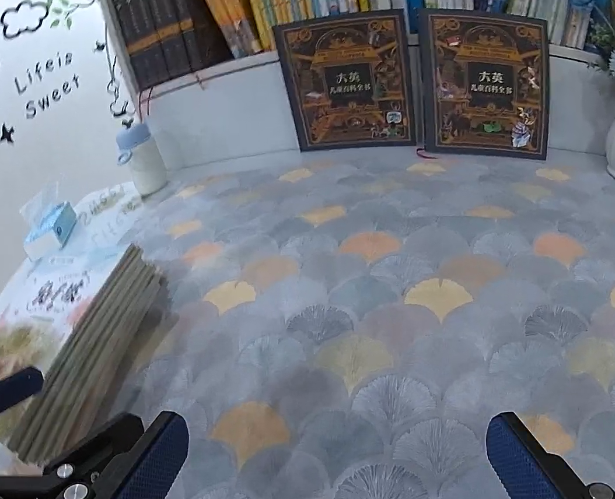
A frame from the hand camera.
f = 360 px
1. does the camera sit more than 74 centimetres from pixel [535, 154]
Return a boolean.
False
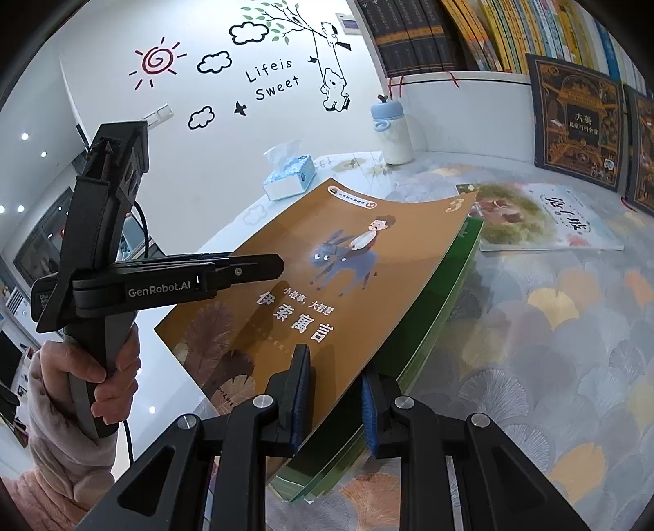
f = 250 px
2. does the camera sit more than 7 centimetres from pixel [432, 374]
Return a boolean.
True
